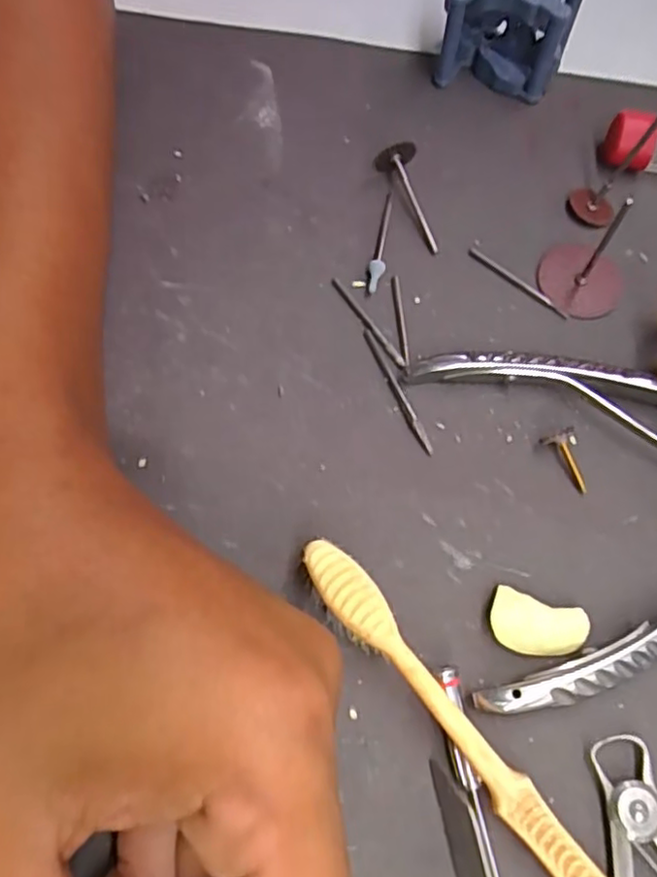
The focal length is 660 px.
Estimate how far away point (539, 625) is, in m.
0.185
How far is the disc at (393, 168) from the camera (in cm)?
25.2
